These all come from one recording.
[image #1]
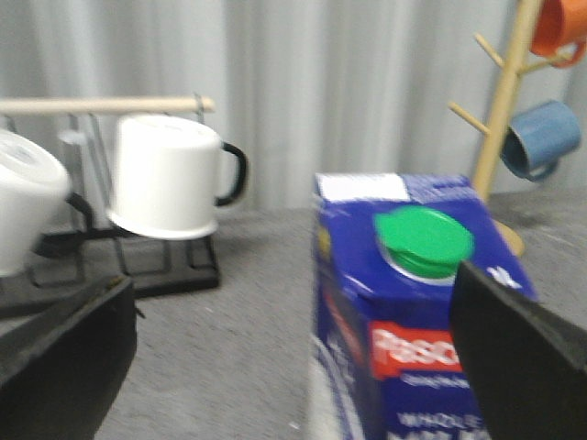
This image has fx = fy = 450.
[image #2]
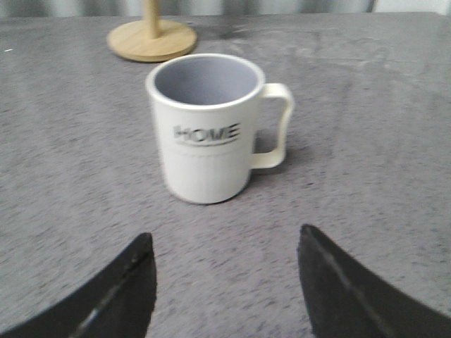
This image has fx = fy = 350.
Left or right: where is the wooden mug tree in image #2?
left
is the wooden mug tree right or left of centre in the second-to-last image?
right
